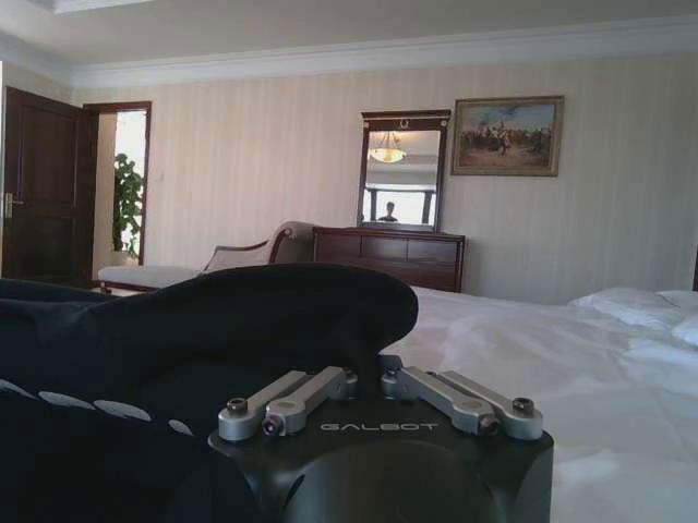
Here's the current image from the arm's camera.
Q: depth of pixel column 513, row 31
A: 332 cm.
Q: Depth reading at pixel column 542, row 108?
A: 326 cm.
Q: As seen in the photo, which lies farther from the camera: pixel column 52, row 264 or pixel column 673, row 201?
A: Pixel column 52, row 264.
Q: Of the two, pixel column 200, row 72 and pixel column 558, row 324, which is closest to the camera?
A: Pixel column 558, row 324.
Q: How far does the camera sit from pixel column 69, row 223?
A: 463 cm.
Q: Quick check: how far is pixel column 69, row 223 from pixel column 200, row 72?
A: 219 cm.
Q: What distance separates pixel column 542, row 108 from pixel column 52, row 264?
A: 494 cm.
